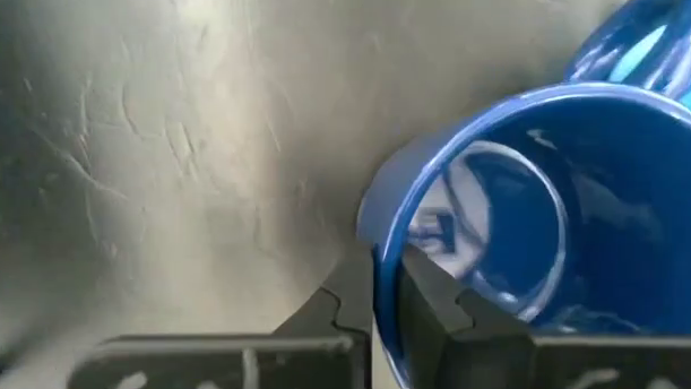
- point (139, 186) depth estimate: 166mm.
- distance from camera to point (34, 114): 161mm.
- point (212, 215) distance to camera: 170mm.
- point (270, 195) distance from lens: 173mm.
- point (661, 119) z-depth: 109mm.
